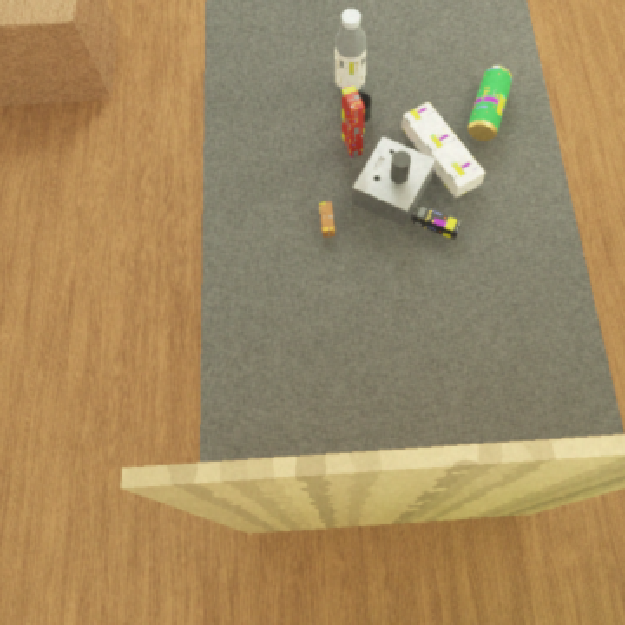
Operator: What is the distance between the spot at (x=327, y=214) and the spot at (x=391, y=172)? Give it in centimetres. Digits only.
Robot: 13
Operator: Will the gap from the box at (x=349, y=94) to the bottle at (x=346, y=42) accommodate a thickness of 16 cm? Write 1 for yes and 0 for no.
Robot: 0
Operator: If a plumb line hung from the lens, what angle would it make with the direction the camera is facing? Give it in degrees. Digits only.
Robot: 22
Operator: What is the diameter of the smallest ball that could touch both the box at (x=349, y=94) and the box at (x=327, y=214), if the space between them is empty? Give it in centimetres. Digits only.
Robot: 11
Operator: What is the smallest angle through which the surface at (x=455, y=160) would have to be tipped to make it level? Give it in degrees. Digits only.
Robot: 0
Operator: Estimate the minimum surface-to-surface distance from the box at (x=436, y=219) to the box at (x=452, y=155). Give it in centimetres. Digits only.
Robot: 5
